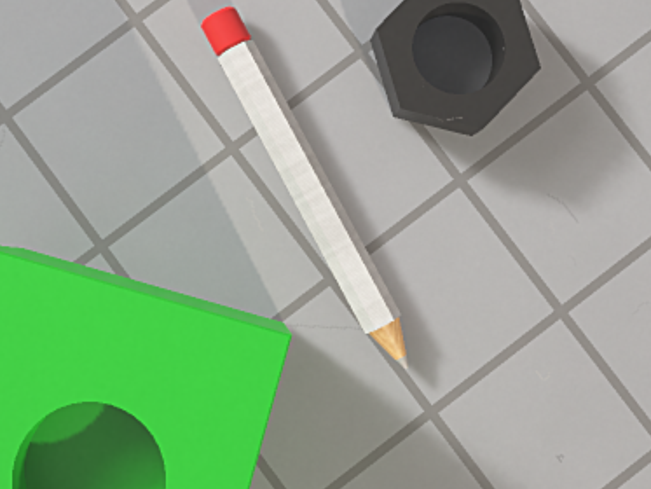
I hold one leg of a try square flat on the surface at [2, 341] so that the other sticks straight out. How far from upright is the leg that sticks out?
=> 0 degrees
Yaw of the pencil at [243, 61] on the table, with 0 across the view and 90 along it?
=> 62 degrees
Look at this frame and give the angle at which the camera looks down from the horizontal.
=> 87 degrees
